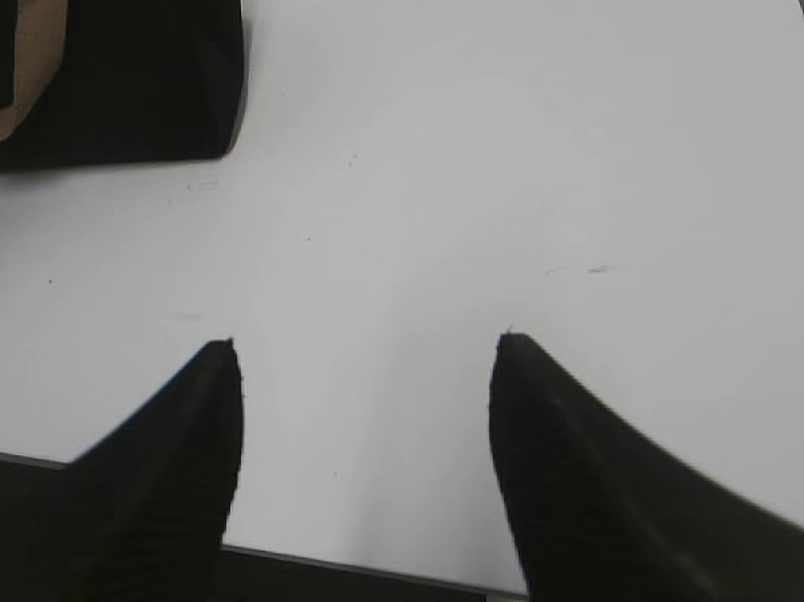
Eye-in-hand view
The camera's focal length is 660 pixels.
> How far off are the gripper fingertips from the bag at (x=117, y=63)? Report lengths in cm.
33.9 centimeters
